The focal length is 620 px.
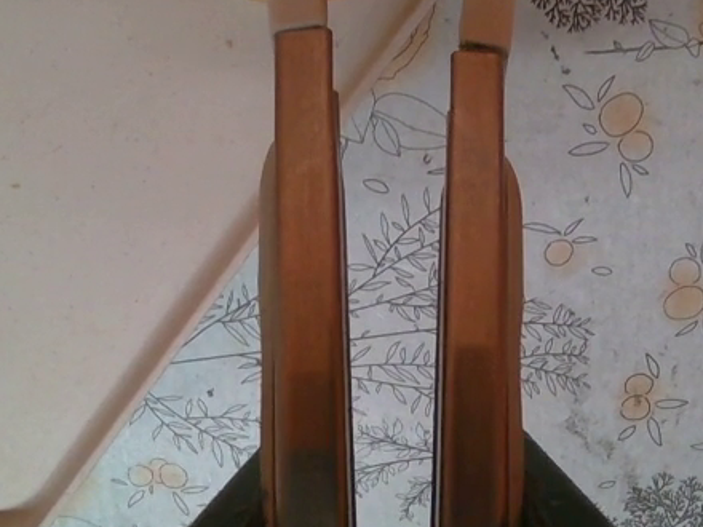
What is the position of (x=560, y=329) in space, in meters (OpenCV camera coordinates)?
(0.063, 0.020, 0.186)

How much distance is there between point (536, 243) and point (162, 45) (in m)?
0.116

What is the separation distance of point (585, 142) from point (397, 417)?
0.100 metres

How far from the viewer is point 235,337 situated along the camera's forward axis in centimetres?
18.9

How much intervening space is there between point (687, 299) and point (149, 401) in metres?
0.168

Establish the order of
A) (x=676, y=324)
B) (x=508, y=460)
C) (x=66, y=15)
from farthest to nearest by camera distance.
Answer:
(x=676, y=324)
(x=66, y=15)
(x=508, y=460)

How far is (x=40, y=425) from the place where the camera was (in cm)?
19.7

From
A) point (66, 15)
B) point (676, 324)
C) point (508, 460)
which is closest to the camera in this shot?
point (508, 460)

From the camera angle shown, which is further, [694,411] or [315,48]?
[694,411]

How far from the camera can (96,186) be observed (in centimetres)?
17.5

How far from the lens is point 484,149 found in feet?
0.234

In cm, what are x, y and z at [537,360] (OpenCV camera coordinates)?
(5.7, 3.0, 18.9)

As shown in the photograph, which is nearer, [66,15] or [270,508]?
[270,508]

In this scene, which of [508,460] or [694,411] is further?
[694,411]

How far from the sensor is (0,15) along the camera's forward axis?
163mm

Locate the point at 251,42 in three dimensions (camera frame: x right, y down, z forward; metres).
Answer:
(-0.026, -0.058, 0.164)

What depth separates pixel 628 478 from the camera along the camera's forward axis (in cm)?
20.0

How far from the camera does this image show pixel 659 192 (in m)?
0.174

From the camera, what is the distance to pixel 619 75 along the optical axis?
165mm

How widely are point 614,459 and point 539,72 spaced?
12.5 centimetres

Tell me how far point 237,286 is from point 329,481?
121 mm

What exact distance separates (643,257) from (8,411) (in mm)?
198

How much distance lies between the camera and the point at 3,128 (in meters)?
0.171
